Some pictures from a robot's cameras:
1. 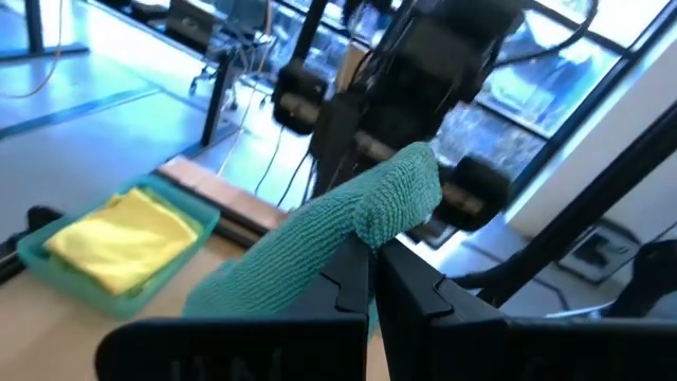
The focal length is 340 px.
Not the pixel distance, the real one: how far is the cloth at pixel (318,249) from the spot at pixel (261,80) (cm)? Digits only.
336
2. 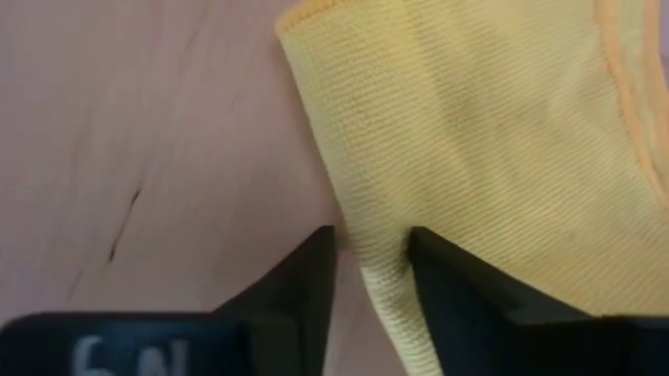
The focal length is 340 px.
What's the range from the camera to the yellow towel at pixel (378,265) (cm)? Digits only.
10
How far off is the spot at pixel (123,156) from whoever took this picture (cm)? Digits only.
9
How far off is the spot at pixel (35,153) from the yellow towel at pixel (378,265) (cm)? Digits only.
9
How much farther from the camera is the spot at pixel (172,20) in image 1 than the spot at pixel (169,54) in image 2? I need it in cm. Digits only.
162
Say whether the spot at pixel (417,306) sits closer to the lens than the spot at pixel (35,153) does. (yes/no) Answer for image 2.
No
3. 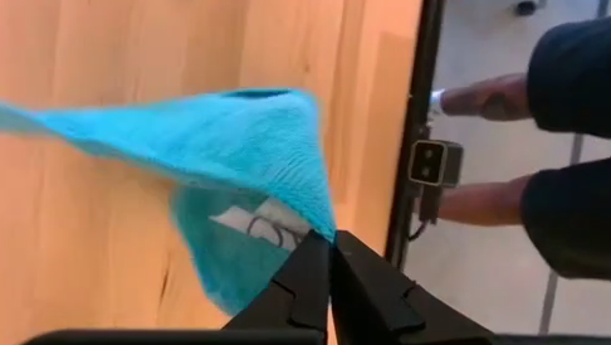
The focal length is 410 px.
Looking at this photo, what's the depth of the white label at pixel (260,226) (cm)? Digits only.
13
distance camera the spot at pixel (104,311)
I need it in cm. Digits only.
33
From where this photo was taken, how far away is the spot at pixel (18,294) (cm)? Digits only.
30
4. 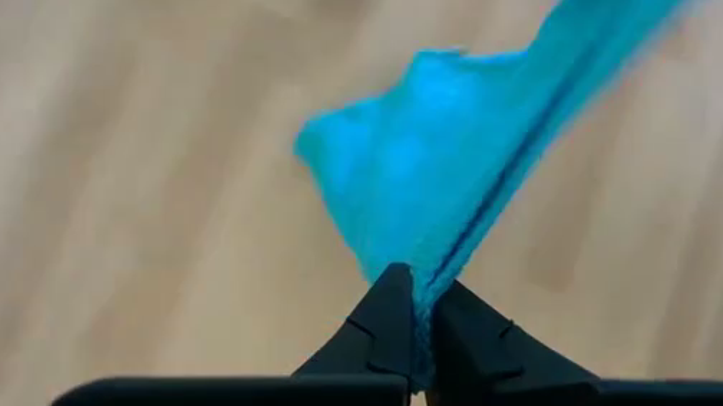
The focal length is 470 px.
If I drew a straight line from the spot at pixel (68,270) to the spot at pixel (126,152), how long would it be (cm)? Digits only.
10
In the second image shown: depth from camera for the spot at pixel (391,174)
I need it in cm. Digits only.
10
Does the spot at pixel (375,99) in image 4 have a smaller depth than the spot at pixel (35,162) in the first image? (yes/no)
Yes
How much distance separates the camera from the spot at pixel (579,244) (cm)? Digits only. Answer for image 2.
12
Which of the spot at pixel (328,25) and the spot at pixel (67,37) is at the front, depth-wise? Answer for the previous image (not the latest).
spot at pixel (67,37)
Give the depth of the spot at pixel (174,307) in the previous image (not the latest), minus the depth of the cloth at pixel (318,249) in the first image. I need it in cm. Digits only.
25
